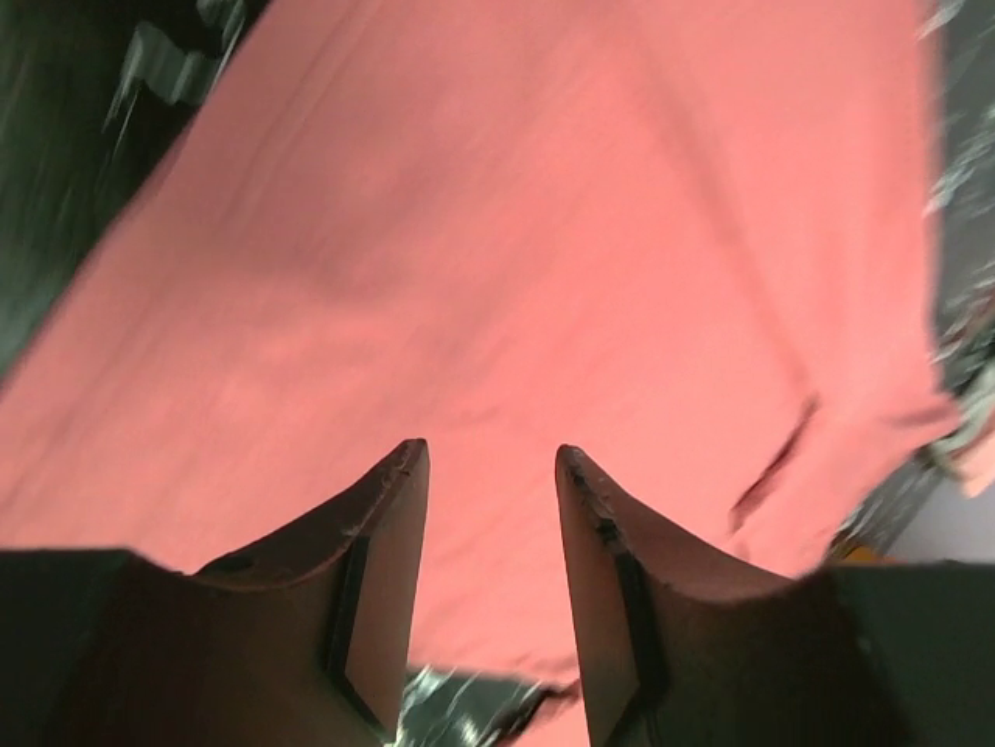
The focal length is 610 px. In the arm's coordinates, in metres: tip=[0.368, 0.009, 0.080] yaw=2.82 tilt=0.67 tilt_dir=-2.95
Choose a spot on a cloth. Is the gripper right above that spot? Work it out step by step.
Cloth: pixel (509, 229)
Going straight down, the gripper lands at: (372, 343)
Offset right in the image ≈ 0.053 m
Offset up in the image ≈ 0.029 m
Image right, in the arm's axes = (cos(yaw), sin(yaw)) = (cos(2.82), sin(2.82)) = (-0.949, 0.316)
Image up, in the arm's axes = (-sin(yaw), cos(yaw)) = (-0.316, -0.949)
Move = offset right * image right + offset up * image up = 0.053 * (-0.949, 0.316) + 0.029 * (-0.316, -0.949) = (-0.059, -0.011) m
Goal = tip + move = (0.368, 0.009) + (-0.059, -0.011) = (0.309, -0.002) m
Distance to move = sqrt((-0.059)^2 + (-0.011)^2) = 0.060 m
Lined up (within 0.02 m)? 0.060 >= 0.02, so no
